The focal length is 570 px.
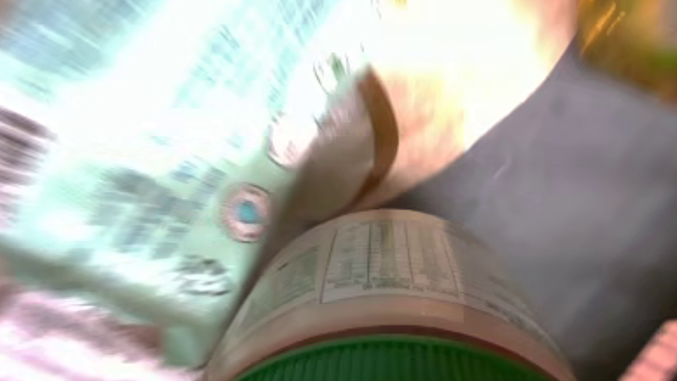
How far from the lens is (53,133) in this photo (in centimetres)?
11.7

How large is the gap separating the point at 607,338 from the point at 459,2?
0.373 feet

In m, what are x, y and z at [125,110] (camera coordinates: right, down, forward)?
(-0.044, -0.016, 0.122)

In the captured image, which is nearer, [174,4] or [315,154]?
[174,4]

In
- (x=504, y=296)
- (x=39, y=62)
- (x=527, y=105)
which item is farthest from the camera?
(x=527, y=105)

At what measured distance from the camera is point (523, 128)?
0.165 meters

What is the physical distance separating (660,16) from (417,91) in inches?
2.42

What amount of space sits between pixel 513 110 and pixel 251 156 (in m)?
0.081

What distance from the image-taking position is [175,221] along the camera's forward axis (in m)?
0.126

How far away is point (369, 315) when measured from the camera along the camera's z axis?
0.250 feet

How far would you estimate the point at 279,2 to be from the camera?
0.395 feet

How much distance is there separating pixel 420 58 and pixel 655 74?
0.058 m

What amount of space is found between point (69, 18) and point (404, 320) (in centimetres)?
9.1

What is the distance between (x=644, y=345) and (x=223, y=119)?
0.453 feet

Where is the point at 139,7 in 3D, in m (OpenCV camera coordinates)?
(-0.040, -0.037, 0.120)

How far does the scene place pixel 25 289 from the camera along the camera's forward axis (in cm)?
13.7

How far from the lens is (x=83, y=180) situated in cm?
12.1

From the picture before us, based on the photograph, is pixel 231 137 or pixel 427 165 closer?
pixel 231 137

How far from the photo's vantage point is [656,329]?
6.36 inches

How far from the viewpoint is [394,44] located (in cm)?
15.3

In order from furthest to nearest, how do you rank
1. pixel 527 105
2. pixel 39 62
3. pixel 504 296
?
pixel 527 105 → pixel 39 62 → pixel 504 296

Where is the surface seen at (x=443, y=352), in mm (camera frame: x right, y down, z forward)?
(13, 20, 69)
